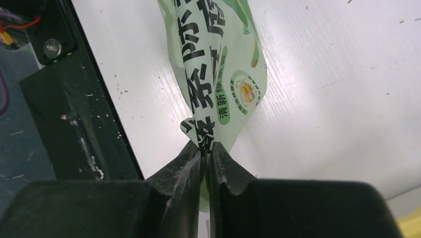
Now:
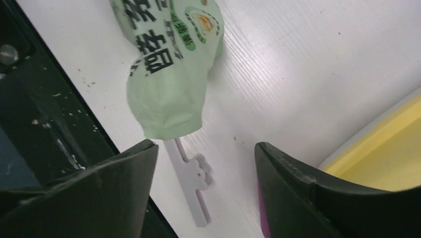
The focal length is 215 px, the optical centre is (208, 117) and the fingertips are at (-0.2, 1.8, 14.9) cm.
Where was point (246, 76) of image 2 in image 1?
[280, 117]
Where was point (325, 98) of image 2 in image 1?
[359, 156]
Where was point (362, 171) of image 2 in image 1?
out of view
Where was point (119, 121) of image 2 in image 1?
[143, 133]
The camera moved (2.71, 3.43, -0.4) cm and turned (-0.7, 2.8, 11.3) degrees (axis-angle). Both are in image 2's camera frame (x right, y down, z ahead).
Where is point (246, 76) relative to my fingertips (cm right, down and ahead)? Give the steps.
In image 1: (280, 117)
Lens distortion: small
Corrected for the turn = (280, 117) rotated by (0.7, -2.8, -11.3) degrees = (267, 102)
Shift in y = 102 - 76 = 26 px
Pixels from centre = 102 - 117 = -15 px
Depth = (focal length * move down - pixels from centre * move ahead) / shift = (215 * 3.43 - (-15) * (-0.4)) / 26 = (737.45 - 6) / 26 = 731.45 / 26 = 28.1 cm
Right of the camera = (x - centre x) * depth / focal length = (246 - 208) * 28.1 / 215 = 5.0 cm
Down from the camera = (y - centre y) * depth / focal length = (76 - 117) * 28.1 / 215 = -5.4 cm
From the fingertips = (right, down, depth) - fingertips = (5.0, -5.4, 28.1) - (-0.2, 1.8, 14.9) = (5.2, -7.2, 13.2) cm
Between the fingers? no
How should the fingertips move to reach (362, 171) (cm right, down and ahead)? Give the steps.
In image 1: out of view, so can't triangulate
Estimated depth ~ 18.9 cm
Right of the camera ~ 13.7 cm
Down from the camera ~ 4.8 cm
From the fingertips = (right, down, depth) - fingertips = (13.7, 4.8, 18.9) - (-0.2, 1.8, 14.9) = (13.9, 3.0, 4.0) cm
Between the fingers? no
